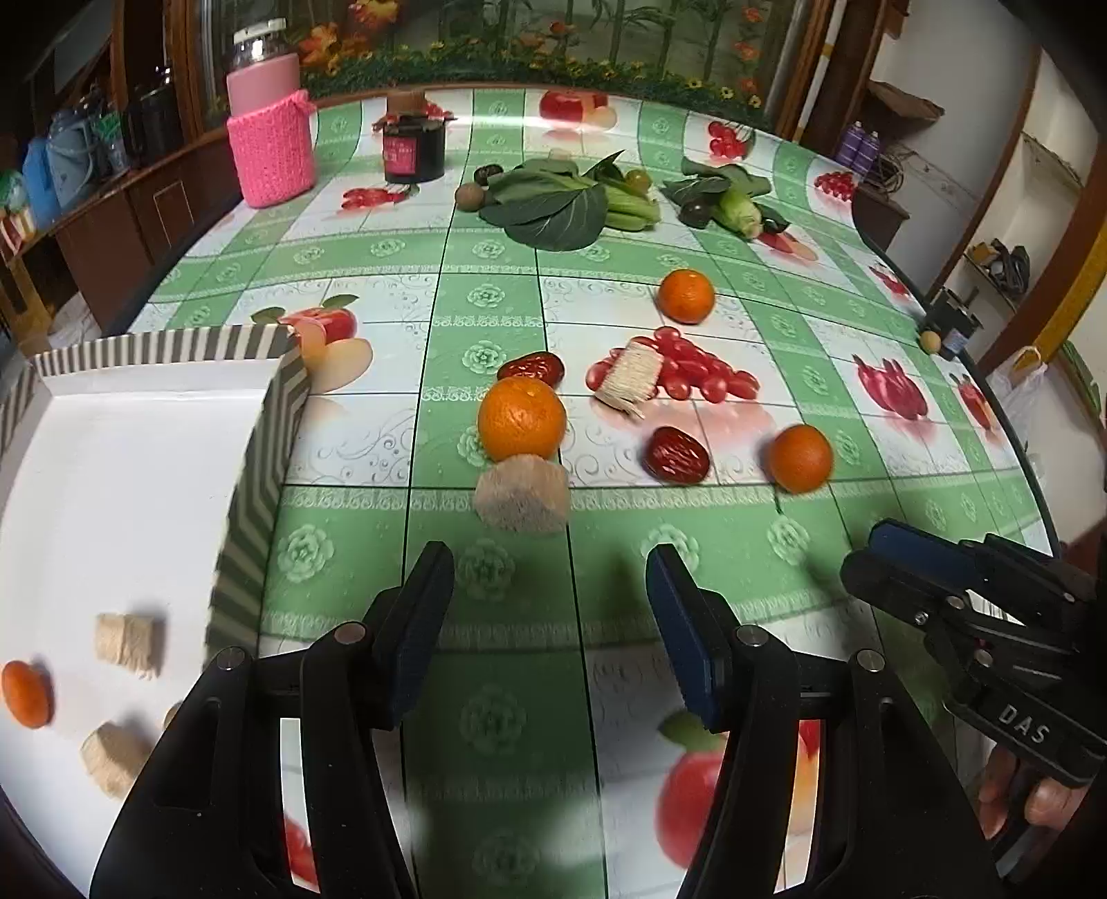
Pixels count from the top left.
A gripper closing on the beige cake block needs an opening of about 0.033 m.
In the real scene, the striped white tray at x=263, y=443 and the kiwi at x=469, y=196 are separated by 0.239 m, point to point.
Of the two, the beige cake block and the dark jar, the one nearest the camera is the beige cake block.
